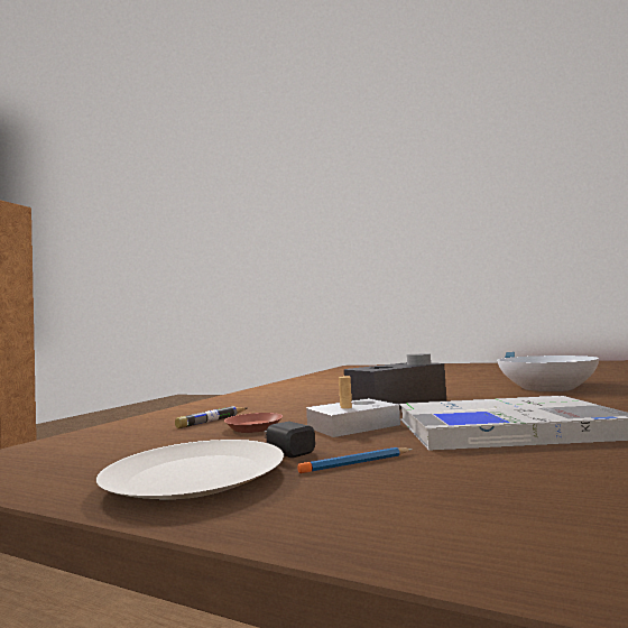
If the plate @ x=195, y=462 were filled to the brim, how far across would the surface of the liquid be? 129 mm.
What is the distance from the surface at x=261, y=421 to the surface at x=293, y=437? 161 mm.
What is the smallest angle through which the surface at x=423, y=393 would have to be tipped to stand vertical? 0 deg.
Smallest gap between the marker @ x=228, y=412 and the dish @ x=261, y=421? 43 mm.
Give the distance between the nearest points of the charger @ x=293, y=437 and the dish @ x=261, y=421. 52 mm.
